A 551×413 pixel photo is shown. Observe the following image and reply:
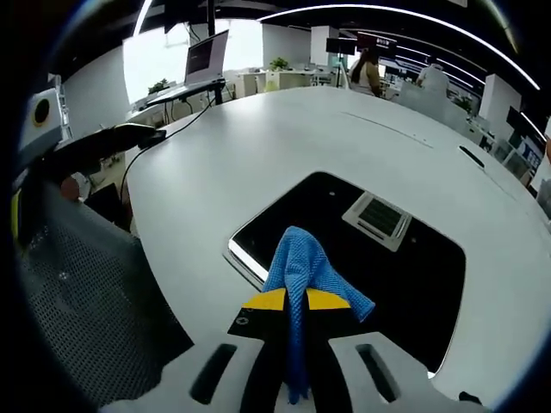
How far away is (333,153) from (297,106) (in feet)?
1.17

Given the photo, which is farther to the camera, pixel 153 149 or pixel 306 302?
pixel 153 149

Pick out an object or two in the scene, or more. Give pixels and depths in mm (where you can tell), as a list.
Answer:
- blue cleaning cloth (301, 262): 124 mm
- mesh chair (78, 292)
- laptop (207, 56)
- mirror (396, 267)

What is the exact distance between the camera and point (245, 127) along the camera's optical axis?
0.39 metres

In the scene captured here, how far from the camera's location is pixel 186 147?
1.106 feet

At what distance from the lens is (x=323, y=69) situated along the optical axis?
3.40 m

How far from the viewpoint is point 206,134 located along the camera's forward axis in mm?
379

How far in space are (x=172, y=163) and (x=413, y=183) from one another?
423 mm

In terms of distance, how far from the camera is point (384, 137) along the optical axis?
0.36 m

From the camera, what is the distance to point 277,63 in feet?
11.10

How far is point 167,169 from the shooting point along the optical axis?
0.905 ft

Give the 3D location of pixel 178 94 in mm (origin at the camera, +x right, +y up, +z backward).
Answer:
(-408, 439, -502)

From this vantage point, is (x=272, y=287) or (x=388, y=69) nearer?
(x=272, y=287)

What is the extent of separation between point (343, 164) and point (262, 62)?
5.81 metres

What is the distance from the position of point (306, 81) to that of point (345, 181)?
4565 millimetres

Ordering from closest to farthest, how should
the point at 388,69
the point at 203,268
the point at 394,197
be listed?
the point at 203,268
the point at 394,197
the point at 388,69

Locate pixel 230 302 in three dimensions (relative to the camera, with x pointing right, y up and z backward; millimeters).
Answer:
(-44, -75, -127)

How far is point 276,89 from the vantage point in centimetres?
334.3
